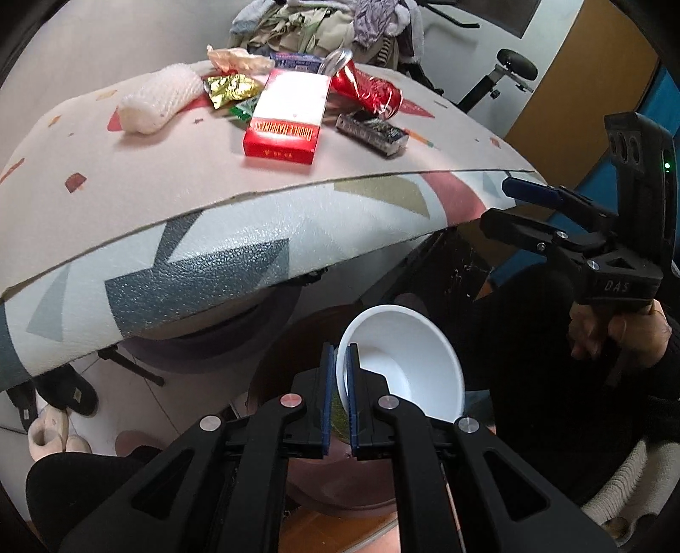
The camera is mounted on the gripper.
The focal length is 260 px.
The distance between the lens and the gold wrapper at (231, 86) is 0.212 m.
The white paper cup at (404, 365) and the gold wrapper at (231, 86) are 0.318 m apart.
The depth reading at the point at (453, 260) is 0.945 m.
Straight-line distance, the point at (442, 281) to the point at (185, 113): 0.877 m.
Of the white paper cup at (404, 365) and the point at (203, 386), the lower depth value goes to the white paper cup at (404, 365).
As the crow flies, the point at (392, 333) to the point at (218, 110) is 0.286 m.
